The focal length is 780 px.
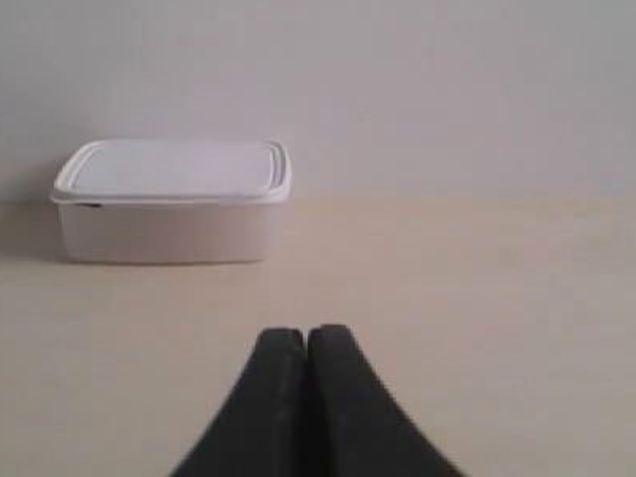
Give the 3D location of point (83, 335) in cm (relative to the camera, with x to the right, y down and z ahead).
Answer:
(-15.9, 6.5, 53.3)

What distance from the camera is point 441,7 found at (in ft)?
2.170

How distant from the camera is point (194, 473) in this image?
8.0cm

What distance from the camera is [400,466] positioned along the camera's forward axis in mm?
81

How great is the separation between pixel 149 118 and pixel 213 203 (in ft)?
0.500

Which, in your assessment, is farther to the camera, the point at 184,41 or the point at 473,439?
the point at 184,41

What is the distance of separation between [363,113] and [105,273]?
0.269 meters

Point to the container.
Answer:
(170, 203)

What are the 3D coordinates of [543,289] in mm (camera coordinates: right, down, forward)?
(169, 37, 601)

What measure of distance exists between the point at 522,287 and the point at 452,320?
0.078 metres

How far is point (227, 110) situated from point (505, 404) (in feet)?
1.189

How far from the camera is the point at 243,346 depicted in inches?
20.67

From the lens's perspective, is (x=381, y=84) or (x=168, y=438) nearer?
(x=168, y=438)

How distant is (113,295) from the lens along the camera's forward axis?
1.903 ft

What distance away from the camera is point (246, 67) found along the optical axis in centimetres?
67.9

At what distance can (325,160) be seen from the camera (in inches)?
28.65

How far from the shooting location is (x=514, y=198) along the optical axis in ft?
2.481

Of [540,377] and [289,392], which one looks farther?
[540,377]
